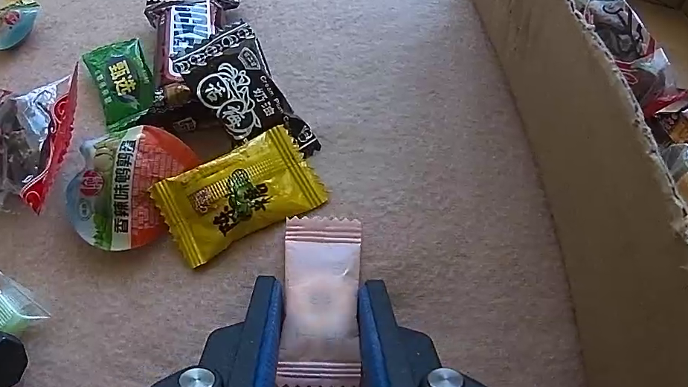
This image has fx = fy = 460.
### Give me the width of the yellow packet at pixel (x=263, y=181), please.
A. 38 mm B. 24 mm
B

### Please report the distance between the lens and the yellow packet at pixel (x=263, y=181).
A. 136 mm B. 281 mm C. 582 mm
A

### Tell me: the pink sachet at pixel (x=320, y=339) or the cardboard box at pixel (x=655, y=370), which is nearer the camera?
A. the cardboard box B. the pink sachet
A

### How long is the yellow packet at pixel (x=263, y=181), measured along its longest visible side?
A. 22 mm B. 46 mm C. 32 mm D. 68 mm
B

